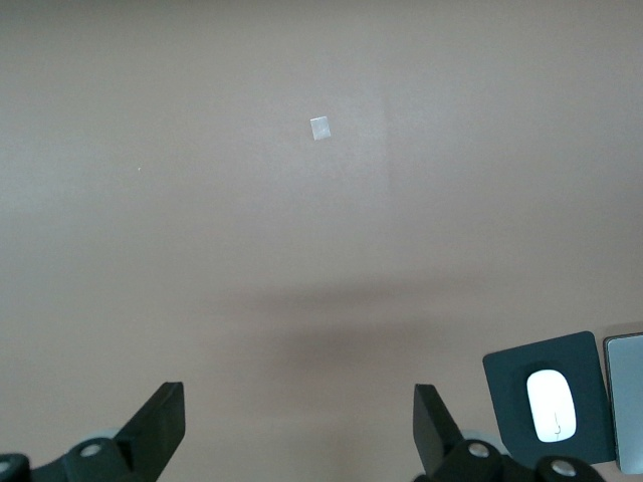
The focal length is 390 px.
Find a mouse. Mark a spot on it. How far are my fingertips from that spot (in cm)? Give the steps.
Where the fingertips would meet: at (300, 392), depth ≈ 16.4 cm
Mouse: at (552, 405), depth ≈ 56.0 cm
Forward = object depth - fingertip depth = 56.0 - 16.4 = 39.6 cm
Right of the fingertips ≈ 34.0 cm
Down from the fingertips ≈ 17.0 cm
Distance = sqrt(forward^2 + right^2 + down^2) = sqrt(39.6^2 + 34.0^2 + 17.0^2) = 54.9 cm
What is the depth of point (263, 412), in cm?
61.1
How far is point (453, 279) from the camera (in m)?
0.565
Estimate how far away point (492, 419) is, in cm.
58.3
